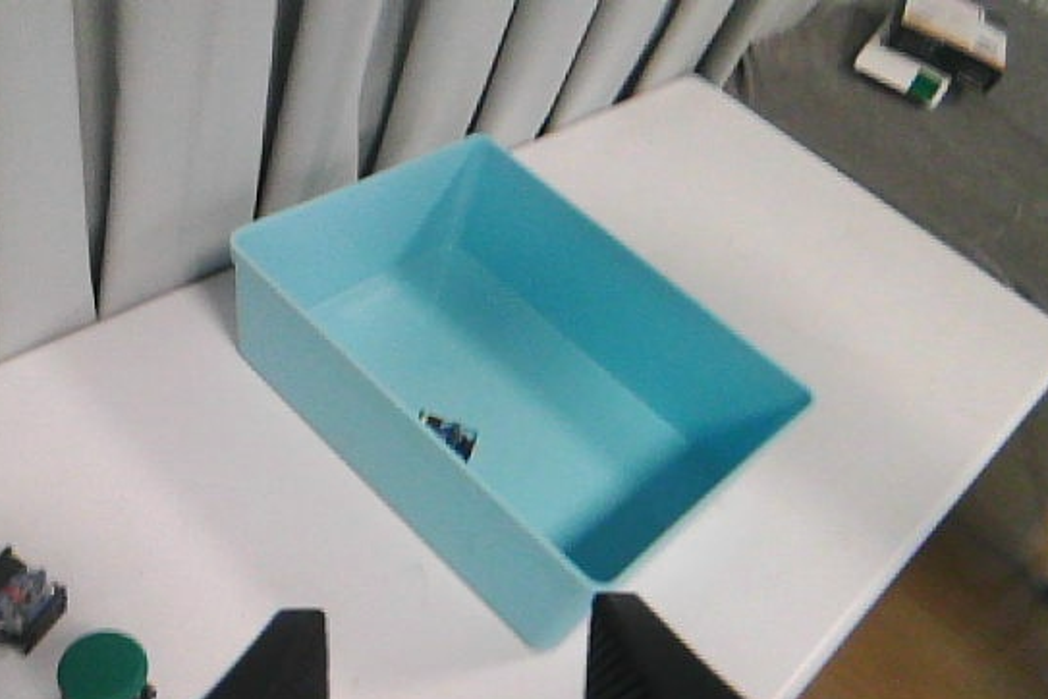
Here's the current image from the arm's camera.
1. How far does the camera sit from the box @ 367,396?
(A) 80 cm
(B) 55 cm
(B) 55 cm
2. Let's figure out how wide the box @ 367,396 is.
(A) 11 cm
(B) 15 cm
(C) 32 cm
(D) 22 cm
(C) 32 cm
